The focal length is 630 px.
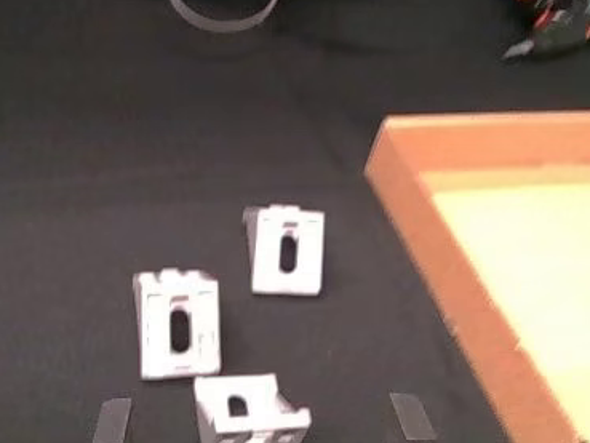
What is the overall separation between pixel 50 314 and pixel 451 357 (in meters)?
0.20

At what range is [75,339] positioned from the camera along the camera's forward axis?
27.7 cm

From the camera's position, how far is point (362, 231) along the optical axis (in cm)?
36.8

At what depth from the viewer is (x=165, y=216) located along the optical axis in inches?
13.33

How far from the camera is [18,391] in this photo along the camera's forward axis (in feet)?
0.83

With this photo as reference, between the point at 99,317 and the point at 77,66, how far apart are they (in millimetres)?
201

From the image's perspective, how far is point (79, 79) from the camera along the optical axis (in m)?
0.40

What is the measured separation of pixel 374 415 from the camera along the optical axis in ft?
0.95

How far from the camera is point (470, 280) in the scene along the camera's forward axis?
1.030 ft

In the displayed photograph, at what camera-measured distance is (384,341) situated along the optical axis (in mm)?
320

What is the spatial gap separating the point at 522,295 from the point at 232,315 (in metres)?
0.16

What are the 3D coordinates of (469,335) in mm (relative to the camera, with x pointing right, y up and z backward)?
(84, -55, -321)

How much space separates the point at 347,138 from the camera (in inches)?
16.66

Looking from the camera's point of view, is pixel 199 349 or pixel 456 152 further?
pixel 456 152

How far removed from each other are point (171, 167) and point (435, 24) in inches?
12.14

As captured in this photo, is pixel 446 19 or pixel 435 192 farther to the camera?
pixel 446 19

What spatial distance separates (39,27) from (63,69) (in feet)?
0.17

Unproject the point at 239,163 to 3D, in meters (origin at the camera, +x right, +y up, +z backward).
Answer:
(-0.034, 0.035, -0.381)

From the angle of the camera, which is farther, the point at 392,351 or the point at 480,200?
the point at 480,200

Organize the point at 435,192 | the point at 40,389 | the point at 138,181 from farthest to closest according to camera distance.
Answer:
the point at 435,192 → the point at 138,181 → the point at 40,389

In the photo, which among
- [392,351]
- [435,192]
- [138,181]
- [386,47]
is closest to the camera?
[392,351]

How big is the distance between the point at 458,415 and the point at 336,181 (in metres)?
0.15

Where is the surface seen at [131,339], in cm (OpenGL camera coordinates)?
(-7.5, -5.4, -28.4)
